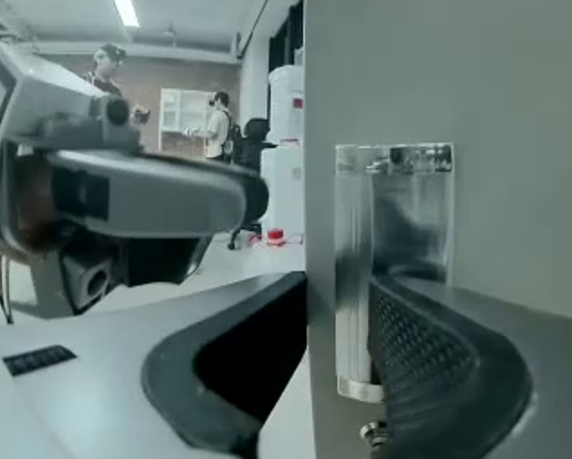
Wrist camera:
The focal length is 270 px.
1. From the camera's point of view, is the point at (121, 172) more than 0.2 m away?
no
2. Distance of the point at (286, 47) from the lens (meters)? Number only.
2.65
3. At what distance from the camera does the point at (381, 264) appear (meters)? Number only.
0.11
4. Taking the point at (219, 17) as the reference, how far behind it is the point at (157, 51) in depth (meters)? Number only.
0.64
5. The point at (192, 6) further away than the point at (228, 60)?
no
